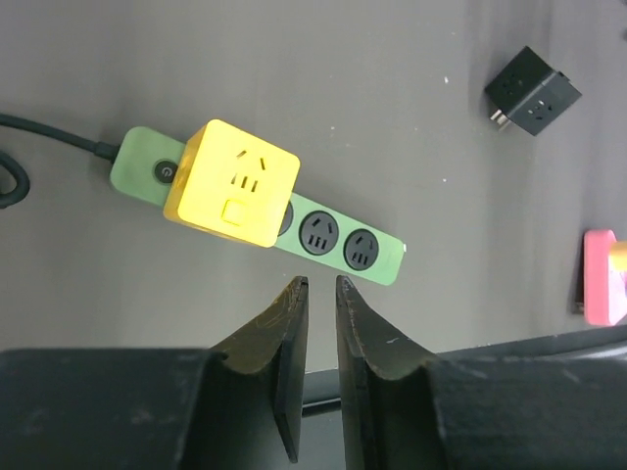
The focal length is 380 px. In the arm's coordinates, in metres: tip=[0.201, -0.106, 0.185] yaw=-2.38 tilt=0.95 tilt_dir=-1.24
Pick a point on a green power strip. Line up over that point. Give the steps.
Green power strip: at (144, 168)
Spot straight below the gripper: (212, 253)
Offset right in the picture ≈ -0.052 m
Offset up in the picture ≈ 0.060 m
Picture right, in the arm's axes = (cos(yaw), sin(yaw)) = (cos(-2.38), sin(-2.38)) = (-0.724, -0.690)
Picture up, in the arm's axes = (-sin(yaw), cos(yaw)) = (0.690, -0.724)
Move = offset right × picture right + offset up × picture up = -0.052 × (-0.724, -0.690) + 0.060 × (0.690, -0.724) = (0.079, -0.008) m
New position = tip + move = (0.201, -0.106) + (0.079, -0.008) = (0.280, -0.114) m
Length of the move = √(0.079² + (-0.008)²) = 0.079 m
Lined up before the move (within 0.02 m)? 0.079 ≥ 0.02, so no
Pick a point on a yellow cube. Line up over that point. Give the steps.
Yellow cube: at (233, 181)
Spot straight below the gripper: (212, 253)
Offset right in the picture ≈ -0.010 m (measured parallel to the ground, though from here the point appears right of the landing spot)
Offset up in the picture ≈ 0.047 m
Picture right, in the arm's axes = (cos(yaw), sin(yaw)) = (cos(-2.38), sin(-2.38)) = (-0.724, -0.690)
Picture up, in the arm's axes = (-sin(yaw), cos(yaw)) = (0.690, -0.724)
Move = offset right × picture right + offset up × picture up = -0.010 × (-0.724, -0.690) + 0.047 × (0.690, -0.724) = (0.040, -0.027) m
New position = tip + move = (0.201, -0.106) + (0.040, -0.027) = (0.241, -0.133) m
Length of the move = √(0.040² + (-0.027)²) = 0.048 m
Lined up before the move (within 0.02 m)? 0.048 ≥ 0.02, so no
